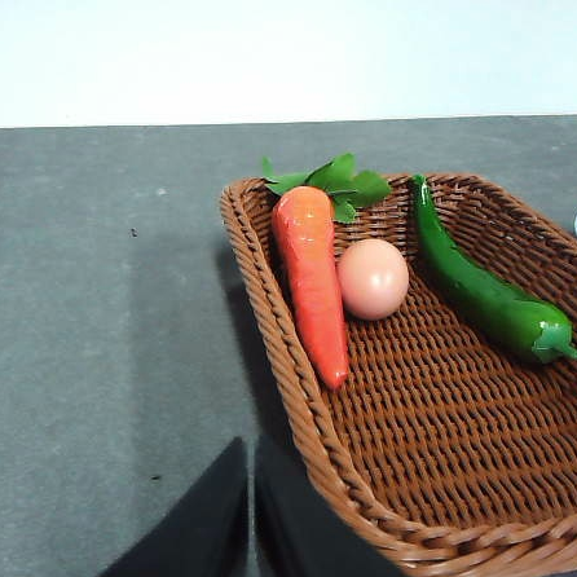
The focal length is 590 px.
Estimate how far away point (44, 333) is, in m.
0.358
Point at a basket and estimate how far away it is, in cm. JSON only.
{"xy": [449, 453], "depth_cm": 27.1}
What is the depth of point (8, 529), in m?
0.245
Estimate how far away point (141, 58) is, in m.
0.666
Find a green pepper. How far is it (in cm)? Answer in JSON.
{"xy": [488, 291], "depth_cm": 33.9}
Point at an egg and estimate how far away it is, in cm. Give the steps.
Pixel: (371, 277)
Opposite edges: (367, 240), (381, 319)
Size in pixels = √((381 − 367)² + (319 − 240)²) = 80 px
Physical size ≈ 5.0 cm
Depth = focal length × physical size ÷ size in pixels = 590 × 5.0 ÷ 80 = 36.9 cm
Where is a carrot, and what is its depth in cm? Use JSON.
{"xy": [313, 277], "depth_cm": 33.1}
